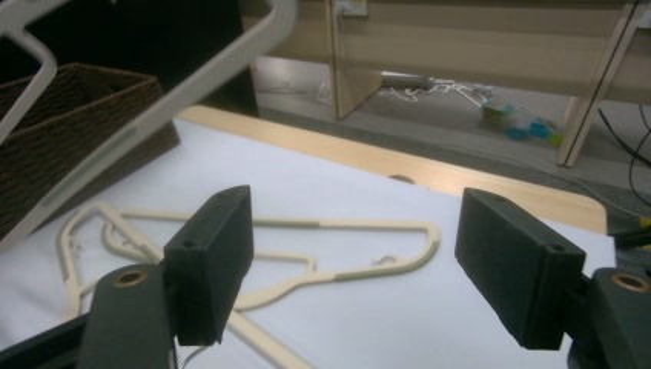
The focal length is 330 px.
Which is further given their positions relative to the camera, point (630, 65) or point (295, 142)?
point (630, 65)

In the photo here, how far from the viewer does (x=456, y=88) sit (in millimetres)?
2287

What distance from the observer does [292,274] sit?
1.146 ft

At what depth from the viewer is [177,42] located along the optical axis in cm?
116.0

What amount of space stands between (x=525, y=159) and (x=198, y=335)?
181.5 cm

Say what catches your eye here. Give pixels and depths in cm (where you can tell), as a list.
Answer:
- lifted hanger (152, 108)
- brown wicker basket (69, 99): 64.5 cm

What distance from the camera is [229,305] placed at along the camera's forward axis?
7.8cm

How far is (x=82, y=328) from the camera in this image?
5.9 centimetres

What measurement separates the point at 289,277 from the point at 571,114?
1798 millimetres

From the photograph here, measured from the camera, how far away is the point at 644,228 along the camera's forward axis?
118.8 centimetres

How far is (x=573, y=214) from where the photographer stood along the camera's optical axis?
0.411m

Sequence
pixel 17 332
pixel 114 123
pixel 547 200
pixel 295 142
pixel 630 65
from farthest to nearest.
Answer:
1. pixel 630 65
2. pixel 295 142
3. pixel 114 123
4. pixel 547 200
5. pixel 17 332

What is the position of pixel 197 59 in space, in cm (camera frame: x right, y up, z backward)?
(-48.2, 47.3, -125.4)

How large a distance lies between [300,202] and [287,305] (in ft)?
0.501

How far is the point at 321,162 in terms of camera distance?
51.2 centimetres

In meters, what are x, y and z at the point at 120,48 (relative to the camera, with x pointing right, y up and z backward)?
(-0.619, 0.412, -1.004)

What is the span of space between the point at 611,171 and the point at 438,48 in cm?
93.9
